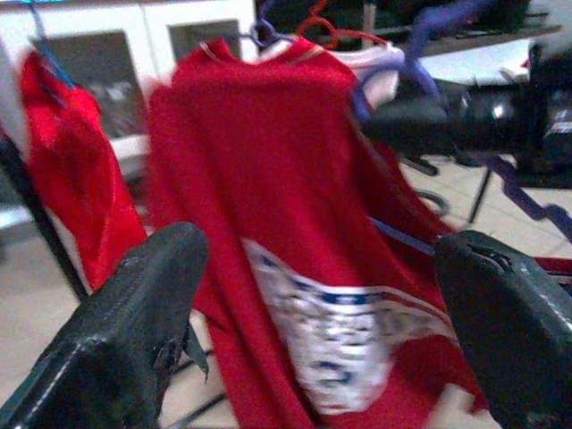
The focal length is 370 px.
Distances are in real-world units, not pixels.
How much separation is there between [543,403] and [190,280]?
74 mm

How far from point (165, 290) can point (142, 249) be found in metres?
0.011

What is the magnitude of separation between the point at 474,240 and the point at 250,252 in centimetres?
34.1

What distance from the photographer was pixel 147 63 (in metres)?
1.124

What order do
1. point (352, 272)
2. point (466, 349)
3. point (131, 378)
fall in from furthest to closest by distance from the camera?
point (352, 272)
point (466, 349)
point (131, 378)

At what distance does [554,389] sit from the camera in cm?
6.2

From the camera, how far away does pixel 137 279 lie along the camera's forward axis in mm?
68

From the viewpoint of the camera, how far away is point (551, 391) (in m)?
0.062

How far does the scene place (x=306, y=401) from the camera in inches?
18.93

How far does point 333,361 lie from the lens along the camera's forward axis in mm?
423

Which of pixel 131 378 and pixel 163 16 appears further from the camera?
pixel 163 16

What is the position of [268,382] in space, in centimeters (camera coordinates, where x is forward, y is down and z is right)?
(46.9, 21.9, -2.3)

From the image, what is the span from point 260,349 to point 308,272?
0.472 ft

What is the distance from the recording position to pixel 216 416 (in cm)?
89.2

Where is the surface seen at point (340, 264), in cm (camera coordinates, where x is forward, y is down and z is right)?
(36.8, 5.1, 5.5)

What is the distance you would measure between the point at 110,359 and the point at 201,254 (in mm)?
37

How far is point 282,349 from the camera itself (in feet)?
1.501

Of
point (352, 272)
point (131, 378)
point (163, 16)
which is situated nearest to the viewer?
point (131, 378)

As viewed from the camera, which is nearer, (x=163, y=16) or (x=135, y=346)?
(x=135, y=346)

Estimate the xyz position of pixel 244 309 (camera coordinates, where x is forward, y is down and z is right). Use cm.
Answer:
(44.4, 11.7, -5.1)

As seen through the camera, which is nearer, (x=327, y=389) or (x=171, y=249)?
(x=171, y=249)

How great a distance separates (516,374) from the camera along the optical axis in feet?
0.226

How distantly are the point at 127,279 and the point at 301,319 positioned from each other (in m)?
0.363
